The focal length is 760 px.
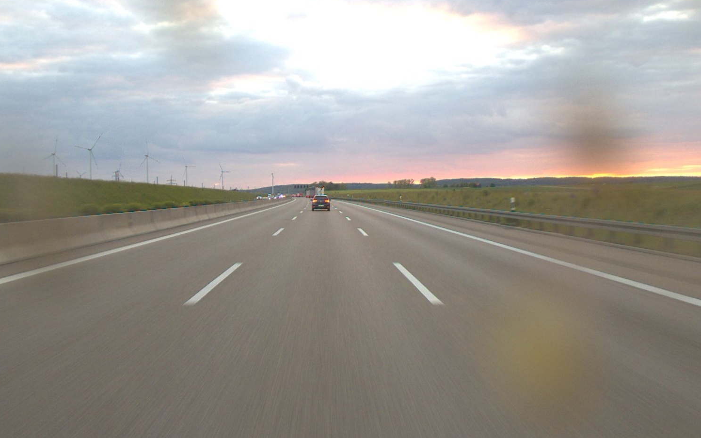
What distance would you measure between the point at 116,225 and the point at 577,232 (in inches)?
634

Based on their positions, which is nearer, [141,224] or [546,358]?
[546,358]

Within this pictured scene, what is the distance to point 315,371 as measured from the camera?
658 cm

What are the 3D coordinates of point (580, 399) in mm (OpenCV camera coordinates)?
(1708, 1276, 5694)

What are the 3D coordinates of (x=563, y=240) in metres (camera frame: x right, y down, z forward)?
(6.90, 0.66, 24.66)

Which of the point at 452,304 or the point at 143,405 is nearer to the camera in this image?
the point at 143,405

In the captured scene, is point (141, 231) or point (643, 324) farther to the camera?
point (141, 231)

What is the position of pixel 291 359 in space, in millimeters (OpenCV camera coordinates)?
(-542, 1226, 7014)

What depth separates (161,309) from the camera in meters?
9.92

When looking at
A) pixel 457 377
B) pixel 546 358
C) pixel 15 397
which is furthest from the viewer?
pixel 546 358

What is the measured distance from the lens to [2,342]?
7.76 metres

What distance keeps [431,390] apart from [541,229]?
86.3ft

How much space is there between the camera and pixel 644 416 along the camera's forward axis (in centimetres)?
530

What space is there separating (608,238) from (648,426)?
20306 mm

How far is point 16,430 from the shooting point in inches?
196

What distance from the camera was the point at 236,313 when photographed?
9.73m

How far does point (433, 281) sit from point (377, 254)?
5.42m

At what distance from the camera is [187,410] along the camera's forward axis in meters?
5.44

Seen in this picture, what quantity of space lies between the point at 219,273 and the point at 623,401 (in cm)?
975

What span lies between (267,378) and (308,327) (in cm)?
244

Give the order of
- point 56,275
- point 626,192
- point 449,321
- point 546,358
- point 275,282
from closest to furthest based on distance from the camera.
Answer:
point 546,358 < point 449,321 < point 275,282 < point 56,275 < point 626,192

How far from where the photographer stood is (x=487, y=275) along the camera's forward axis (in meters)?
14.2

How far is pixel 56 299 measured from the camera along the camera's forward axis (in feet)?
35.2
